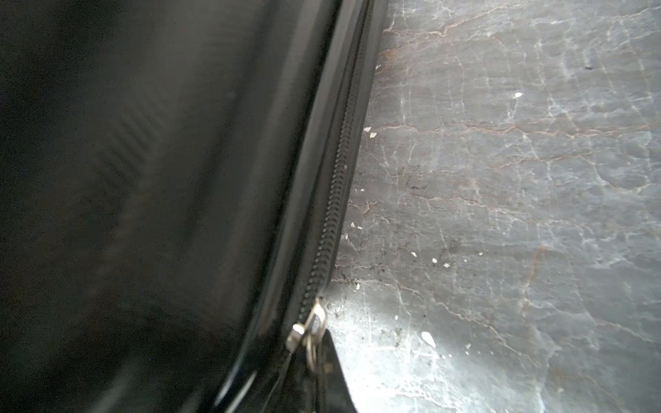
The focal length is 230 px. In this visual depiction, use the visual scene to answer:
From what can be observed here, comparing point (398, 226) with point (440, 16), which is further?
point (440, 16)

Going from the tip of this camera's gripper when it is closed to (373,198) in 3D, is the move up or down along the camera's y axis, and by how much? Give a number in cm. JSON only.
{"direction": "up", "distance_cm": 5.7}

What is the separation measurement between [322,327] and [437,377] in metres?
0.10

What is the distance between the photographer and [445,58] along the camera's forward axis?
0.642 ft

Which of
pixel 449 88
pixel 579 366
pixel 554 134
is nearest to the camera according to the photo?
pixel 579 366

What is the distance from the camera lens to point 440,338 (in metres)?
0.15

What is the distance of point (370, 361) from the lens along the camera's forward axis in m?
0.15

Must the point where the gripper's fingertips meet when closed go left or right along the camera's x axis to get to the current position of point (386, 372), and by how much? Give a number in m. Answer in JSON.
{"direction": "right", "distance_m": 0.042}

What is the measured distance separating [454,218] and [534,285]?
5.6 centimetres

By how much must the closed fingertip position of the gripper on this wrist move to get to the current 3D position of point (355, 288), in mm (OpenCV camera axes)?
(25, 5, 72)

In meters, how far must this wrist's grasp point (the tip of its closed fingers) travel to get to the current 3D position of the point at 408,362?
0.09

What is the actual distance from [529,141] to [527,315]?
10.8 centimetres

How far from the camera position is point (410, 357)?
148 millimetres

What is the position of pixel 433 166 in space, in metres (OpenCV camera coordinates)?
(0.086, -0.029, 0.175)

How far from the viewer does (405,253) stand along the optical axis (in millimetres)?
165

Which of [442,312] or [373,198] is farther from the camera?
[373,198]

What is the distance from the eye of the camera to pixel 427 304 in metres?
0.15

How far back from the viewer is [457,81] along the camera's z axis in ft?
0.61

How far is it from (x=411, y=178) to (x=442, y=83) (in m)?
0.08

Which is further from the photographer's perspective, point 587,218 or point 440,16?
point 440,16

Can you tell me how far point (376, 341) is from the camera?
15.5 cm

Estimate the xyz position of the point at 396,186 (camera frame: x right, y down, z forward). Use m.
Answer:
(0.059, -0.014, 0.179)

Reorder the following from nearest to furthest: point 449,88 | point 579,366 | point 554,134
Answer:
point 579,366
point 554,134
point 449,88

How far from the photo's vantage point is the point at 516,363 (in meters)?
0.13

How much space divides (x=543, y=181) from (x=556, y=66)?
0.09m

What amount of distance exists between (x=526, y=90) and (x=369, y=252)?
0.16m

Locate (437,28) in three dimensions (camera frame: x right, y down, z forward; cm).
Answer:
(10.4, -14.8, 20.5)
